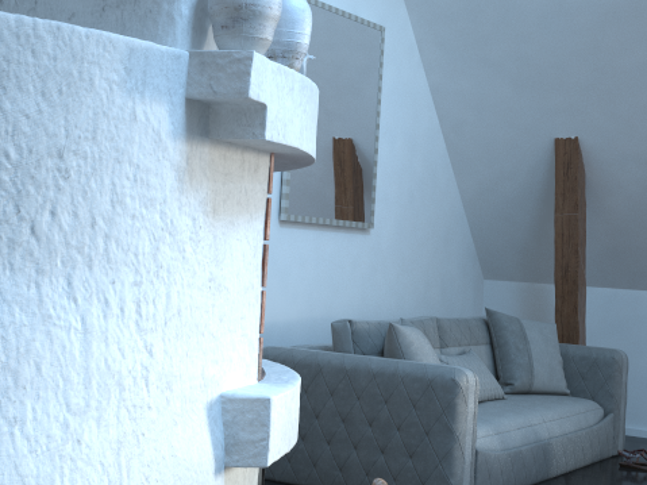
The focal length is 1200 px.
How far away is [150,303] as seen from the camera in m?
3.11

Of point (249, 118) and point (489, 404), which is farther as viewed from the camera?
point (489, 404)

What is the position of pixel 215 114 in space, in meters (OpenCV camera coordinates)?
(-0.30, -0.36, 3.31)

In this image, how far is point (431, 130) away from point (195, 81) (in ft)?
15.1

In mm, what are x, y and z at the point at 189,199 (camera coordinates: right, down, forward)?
(-365, -118, 3254)

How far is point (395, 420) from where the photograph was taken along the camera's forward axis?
5.22 metres

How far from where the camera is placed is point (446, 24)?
726 centimetres

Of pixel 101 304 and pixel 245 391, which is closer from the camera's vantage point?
pixel 101 304

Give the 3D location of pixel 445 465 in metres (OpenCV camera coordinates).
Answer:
(0.51, 0.94, 5.11)

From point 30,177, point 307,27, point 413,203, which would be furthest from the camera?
point 413,203

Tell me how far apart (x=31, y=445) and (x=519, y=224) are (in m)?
5.70

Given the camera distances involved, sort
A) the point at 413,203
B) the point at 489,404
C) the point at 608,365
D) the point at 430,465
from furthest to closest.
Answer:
1. the point at 413,203
2. the point at 608,365
3. the point at 489,404
4. the point at 430,465

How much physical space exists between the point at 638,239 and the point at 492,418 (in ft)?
7.87

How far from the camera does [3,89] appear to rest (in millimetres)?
2793

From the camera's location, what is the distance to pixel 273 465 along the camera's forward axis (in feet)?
18.2

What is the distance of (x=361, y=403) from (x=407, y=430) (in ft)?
0.82

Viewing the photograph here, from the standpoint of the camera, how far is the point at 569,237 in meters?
7.48

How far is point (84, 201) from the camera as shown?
295cm

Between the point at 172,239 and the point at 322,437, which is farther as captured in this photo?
the point at 322,437

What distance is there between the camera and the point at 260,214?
3656mm

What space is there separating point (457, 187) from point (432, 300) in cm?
81

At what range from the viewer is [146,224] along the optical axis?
10.2 ft

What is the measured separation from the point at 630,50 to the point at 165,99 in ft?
14.2
